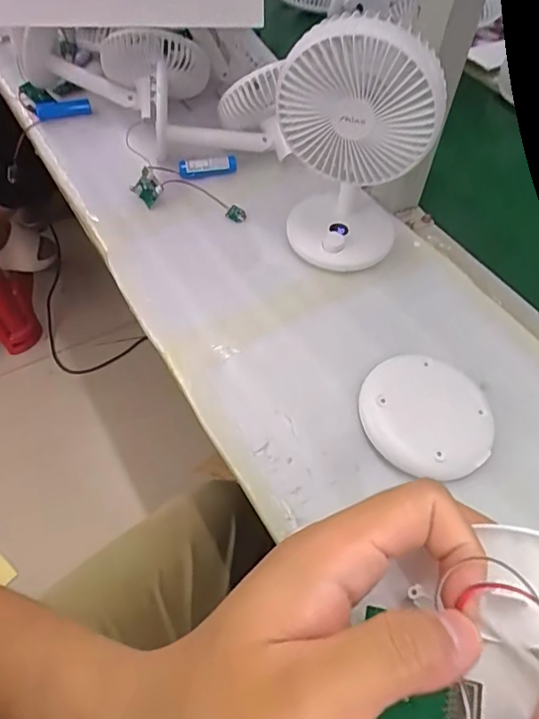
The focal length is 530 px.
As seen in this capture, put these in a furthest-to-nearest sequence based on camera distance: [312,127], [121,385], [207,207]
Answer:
1. [121,385]
2. [207,207]
3. [312,127]

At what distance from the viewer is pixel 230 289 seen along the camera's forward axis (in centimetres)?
57.0

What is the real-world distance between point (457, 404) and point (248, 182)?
352mm

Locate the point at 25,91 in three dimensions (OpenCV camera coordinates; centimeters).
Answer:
(-32.1, -35.3, 69.3)

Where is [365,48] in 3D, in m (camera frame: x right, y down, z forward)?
(0.064, -0.209, 0.355)

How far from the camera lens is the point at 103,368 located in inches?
56.32

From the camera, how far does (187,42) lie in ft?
1.908

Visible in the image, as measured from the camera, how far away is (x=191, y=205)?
0.594m

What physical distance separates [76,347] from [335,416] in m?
1.225

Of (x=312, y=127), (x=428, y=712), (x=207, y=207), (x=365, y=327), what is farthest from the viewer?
(x=207, y=207)

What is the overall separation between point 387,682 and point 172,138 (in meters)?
0.578

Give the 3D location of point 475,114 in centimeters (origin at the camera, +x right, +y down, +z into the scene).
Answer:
(29.3, -34.9, 75.1)

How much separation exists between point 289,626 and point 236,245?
1.531 feet

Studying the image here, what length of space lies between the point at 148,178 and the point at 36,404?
1.032 m

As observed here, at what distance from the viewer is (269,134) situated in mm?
602

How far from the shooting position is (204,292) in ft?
1.909

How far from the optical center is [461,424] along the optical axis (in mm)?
419

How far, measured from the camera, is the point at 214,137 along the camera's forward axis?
23.97 inches

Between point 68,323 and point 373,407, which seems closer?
point 373,407

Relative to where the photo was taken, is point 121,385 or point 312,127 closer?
point 312,127

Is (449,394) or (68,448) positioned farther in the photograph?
(68,448)

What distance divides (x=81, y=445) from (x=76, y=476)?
8.6 centimetres

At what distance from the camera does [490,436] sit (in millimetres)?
421
